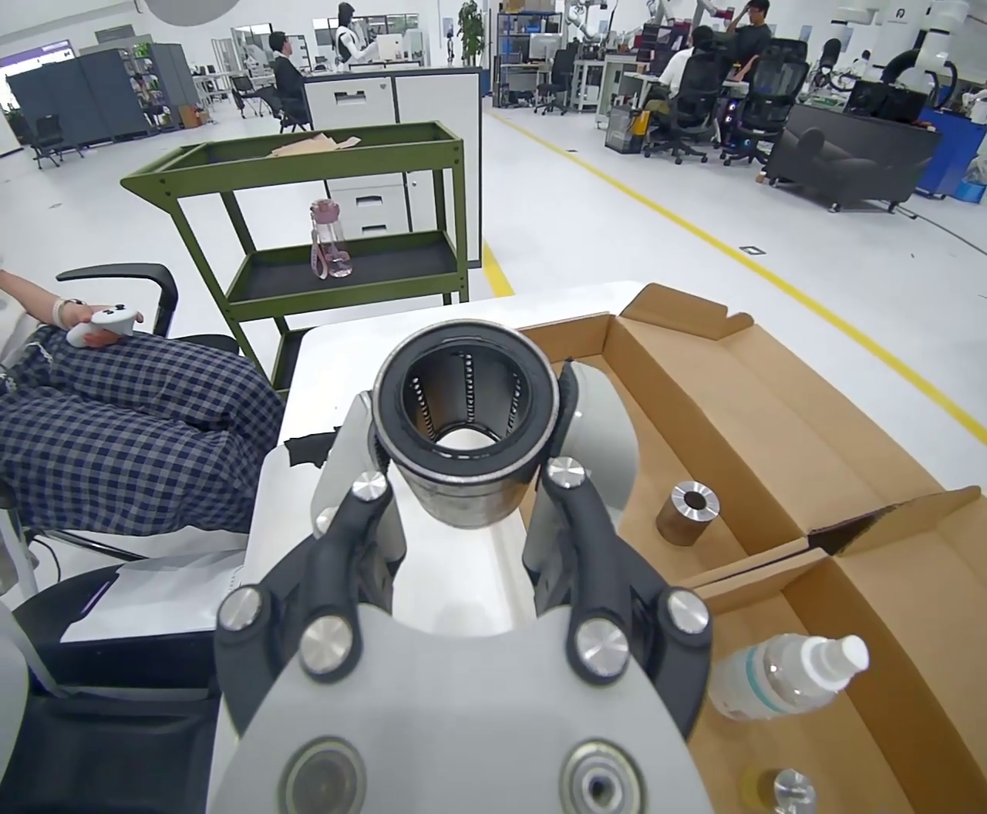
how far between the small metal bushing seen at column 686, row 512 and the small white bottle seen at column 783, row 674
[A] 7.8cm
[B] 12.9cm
B

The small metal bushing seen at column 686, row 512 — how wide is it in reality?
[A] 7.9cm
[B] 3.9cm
B

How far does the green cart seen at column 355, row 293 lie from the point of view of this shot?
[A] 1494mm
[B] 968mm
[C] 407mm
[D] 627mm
B

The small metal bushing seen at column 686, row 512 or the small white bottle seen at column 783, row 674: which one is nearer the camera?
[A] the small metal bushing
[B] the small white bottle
B

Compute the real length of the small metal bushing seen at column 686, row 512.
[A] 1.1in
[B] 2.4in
B

